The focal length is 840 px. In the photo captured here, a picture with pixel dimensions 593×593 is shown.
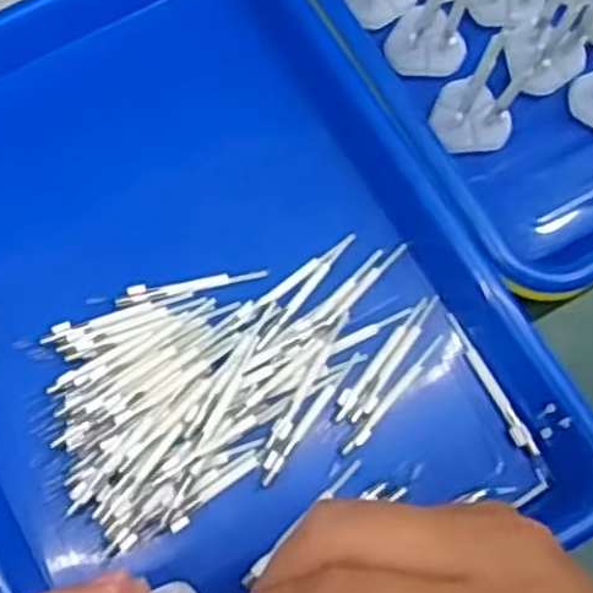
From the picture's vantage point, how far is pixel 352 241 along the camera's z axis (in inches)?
15.47

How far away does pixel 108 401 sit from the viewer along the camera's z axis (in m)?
0.35

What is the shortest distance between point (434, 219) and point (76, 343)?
16.8 centimetres

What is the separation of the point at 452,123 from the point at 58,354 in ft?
0.68

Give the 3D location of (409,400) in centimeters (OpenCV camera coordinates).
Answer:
(4.9, 4.6, 37.8)

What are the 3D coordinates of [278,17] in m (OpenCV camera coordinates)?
(-0.009, -0.134, 0.403)

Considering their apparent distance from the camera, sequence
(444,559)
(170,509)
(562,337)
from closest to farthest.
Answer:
1. (444,559)
2. (170,509)
3. (562,337)

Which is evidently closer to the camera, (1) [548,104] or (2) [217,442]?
(2) [217,442]

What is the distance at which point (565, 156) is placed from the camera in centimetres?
42.1

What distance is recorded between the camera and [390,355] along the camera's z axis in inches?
14.91

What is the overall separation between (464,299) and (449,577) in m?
0.17

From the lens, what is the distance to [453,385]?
1.267 feet

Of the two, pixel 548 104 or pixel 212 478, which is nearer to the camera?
pixel 212 478

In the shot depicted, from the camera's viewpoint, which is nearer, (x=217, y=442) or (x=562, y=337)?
(x=217, y=442)

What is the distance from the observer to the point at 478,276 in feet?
1.22

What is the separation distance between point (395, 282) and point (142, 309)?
0.384 feet

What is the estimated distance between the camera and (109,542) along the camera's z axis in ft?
1.13

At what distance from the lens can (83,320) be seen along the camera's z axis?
14.99 inches

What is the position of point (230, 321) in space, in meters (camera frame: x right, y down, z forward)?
(-0.030, 0.011, 0.375)

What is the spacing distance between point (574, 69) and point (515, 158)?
0.05m

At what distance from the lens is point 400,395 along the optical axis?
0.38m

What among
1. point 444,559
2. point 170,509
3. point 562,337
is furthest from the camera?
point 562,337
